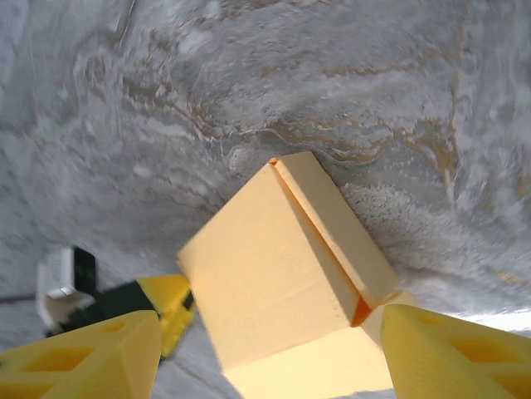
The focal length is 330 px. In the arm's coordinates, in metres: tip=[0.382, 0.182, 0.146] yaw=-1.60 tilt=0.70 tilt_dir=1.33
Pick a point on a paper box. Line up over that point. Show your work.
Paper box: pixel (286, 272)
Going straight down, the gripper lands at: (410, 206)
Offset right in the picture ≈ -0.051 m
Offset up in the picture ≈ -0.038 m
Picture right, in the arm's axes = (cos(yaw), sin(yaw)) = (cos(-1.60), sin(-1.60)) = (-0.029, -1.000)
Picture up, in the arm's axes = (-sin(yaw), cos(yaw)) = (1.000, -0.029)
Move = offset right × picture right + offset up × picture up = -0.051 × (-0.029, -1.000) + (-0.038) × (1.000, -0.029) = (-0.037, 0.052) m
Goal = tip + move = (0.382, 0.182) + (-0.037, 0.052) = (0.345, 0.234) m
Distance to move = √((-0.037)² + 0.052²) = 0.064 m
Lined up before moving (within 0.02 m)? 0.064 ≥ 0.02, so no
